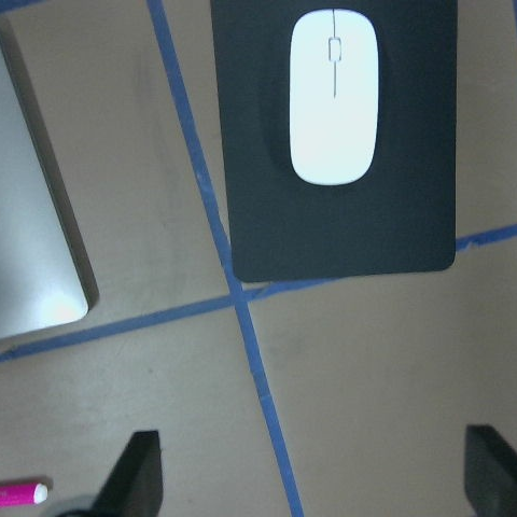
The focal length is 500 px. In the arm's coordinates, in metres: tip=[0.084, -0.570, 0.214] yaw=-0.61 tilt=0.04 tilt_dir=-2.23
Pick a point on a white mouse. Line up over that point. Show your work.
White mouse: pixel (333, 53)
Going straight down, the gripper lands at: (289, 291)
Error right in the image ≈ 0.032 m
Error up in the image ≈ 0.164 m
Image right, in the arm's axes = (cos(yaw), sin(yaw)) = (cos(-0.61), sin(-0.61)) = (0.820, -0.573)
Image up, in the arm's axes = (-sin(yaw), cos(yaw)) = (0.573, 0.820)
Move = error right * image right + error up * image up = 0.032 * (0.820, -0.573) + 0.164 * (0.573, 0.820) = (0.120, 0.116) m
New position = tip + move = (0.084, -0.570) + (0.120, 0.116) = (0.204, -0.454) m
Distance to move = sqrt(0.120^2 + 0.116^2) = 0.167 m
Already lined up (within 0.02 m)? 0.167 >= 0.02, so no
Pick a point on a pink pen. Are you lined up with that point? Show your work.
Pink pen: pixel (35, 492)
Going straight down, the gripper lands at: (289, 291)
Error right in the image ≈ -0.210 m
Error up in the image ≈ -0.161 m
Image right, in the arm's axes = (cos(yaw), sin(yaw)) = (cos(-0.61), sin(-0.61)) = (0.820, -0.573)
Image up, in the arm's axes = (-sin(yaw), cos(yaw)) = (0.573, 0.820)
Move = error right * image right + error up * image up = -0.210 * (0.820, -0.573) + (-0.161) * (0.573, 0.820) = (-0.264, -0.012) m
New position = tip + move = (0.084, -0.570) + (-0.264, -0.012) = (-0.180, -0.582) m
Distance to move = sqrt((-0.264)^2 + (-0.012)^2) = 0.264 m
Lined up (within 0.02 m)? 0.264 >= 0.02, so no
